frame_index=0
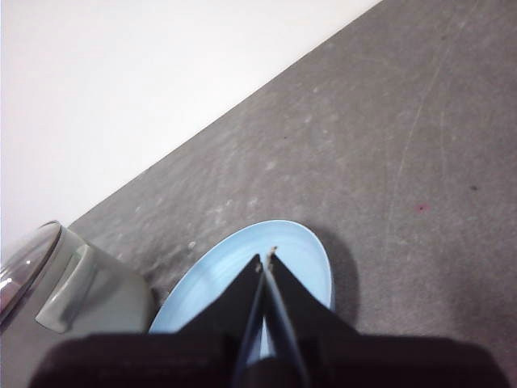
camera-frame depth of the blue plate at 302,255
31.0 cm
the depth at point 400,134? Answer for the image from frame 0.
34.9 cm
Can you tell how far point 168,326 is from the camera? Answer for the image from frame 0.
35.1 cm
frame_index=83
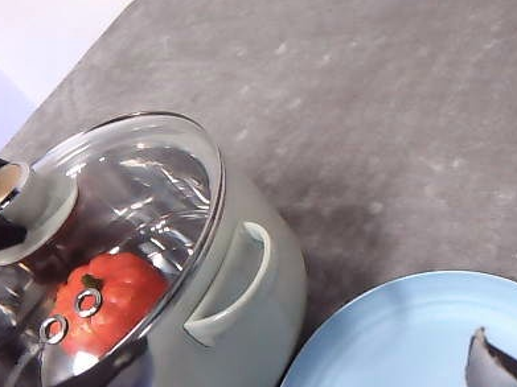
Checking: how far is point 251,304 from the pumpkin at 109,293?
12.1 cm
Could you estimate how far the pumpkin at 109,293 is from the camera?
38.9 cm
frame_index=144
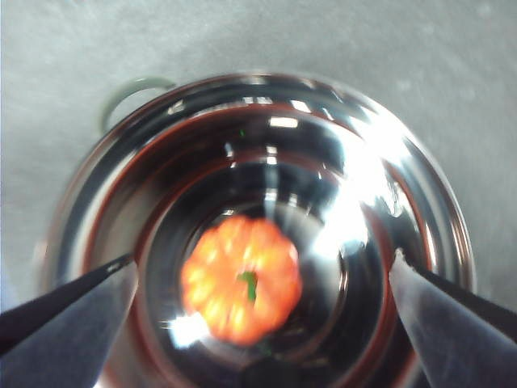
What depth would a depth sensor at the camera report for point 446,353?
10.0 cm
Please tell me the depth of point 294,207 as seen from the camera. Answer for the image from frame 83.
51.8 cm
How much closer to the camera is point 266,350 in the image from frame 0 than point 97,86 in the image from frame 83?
69.6 cm
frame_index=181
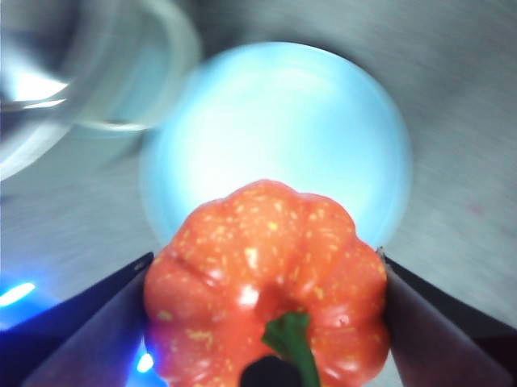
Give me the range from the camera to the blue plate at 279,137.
30.5 cm
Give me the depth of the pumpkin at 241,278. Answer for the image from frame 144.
22.2 cm
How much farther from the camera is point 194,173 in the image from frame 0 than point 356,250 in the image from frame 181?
54.2 cm
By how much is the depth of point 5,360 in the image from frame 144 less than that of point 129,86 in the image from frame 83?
77.7 cm
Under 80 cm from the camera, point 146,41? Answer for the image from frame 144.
yes
